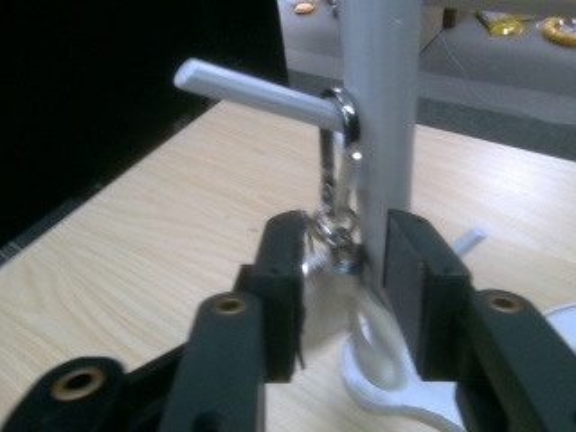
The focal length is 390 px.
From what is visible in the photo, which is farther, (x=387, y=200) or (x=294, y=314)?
(x=387, y=200)

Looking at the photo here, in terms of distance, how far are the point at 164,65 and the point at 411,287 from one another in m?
1.243

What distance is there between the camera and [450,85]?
63.51 inches

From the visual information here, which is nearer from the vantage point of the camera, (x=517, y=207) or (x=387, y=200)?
(x=387, y=200)

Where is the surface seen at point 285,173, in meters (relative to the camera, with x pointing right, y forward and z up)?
(-0.002, 0.399, 0.043)

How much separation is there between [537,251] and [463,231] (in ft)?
0.179

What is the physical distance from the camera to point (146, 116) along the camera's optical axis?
1210mm

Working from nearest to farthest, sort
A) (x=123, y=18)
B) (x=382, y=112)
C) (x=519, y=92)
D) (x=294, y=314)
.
(x=294, y=314), (x=382, y=112), (x=123, y=18), (x=519, y=92)

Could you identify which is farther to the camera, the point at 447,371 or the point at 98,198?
the point at 98,198

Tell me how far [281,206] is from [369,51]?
276 millimetres

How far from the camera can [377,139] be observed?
0.110 m

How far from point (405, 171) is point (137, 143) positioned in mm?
1235

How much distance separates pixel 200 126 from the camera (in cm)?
48.7

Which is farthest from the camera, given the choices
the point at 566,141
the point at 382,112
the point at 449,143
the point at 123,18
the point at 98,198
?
the point at 566,141

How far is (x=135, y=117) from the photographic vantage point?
3.901 ft

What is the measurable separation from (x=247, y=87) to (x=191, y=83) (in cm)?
1.3

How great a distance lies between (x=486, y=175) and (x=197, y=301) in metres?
0.276

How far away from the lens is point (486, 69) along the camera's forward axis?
1.647m

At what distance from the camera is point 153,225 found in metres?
0.379

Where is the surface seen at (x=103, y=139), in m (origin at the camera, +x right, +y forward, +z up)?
(-0.527, 1.147, 0.219)

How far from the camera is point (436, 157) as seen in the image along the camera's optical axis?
37.6 centimetres

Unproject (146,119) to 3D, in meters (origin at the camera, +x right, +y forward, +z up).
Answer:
(-0.429, 1.217, 0.294)

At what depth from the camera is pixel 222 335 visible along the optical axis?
6.2cm
